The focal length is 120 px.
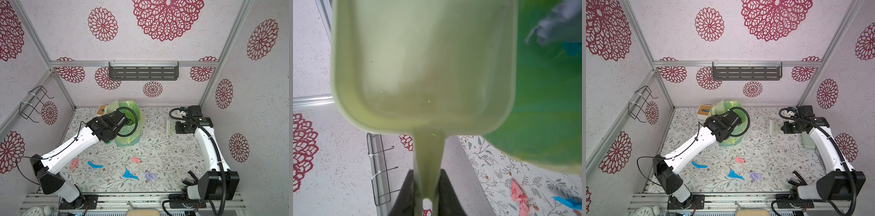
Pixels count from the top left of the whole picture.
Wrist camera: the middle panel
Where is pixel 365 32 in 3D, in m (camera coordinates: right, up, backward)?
(-0.046, 0.045, -0.073)

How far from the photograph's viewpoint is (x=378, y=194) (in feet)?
1.31

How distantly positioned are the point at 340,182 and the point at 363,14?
1.736ft

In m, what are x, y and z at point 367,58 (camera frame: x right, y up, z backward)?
(-0.047, 0.031, -0.076)

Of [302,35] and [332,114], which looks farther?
[332,114]

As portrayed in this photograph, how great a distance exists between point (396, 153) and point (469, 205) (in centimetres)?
36.0

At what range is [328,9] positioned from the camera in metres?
0.29

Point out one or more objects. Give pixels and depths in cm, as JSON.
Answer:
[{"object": "pale green plastic dustpan", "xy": [423, 56], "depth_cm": 8.5}]

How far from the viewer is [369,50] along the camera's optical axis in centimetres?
7.6

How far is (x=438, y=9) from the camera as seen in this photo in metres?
0.08

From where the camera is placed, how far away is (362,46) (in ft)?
0.24

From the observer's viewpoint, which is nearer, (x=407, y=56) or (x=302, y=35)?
(x=407, y=56)

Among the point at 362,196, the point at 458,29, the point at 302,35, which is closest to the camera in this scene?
the point at 458,29

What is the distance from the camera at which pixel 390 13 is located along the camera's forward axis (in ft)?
0.24

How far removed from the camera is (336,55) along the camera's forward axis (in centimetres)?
6.0

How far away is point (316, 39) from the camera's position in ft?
1.12

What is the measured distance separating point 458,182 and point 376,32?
23.41 inches

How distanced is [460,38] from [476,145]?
1.497 feet
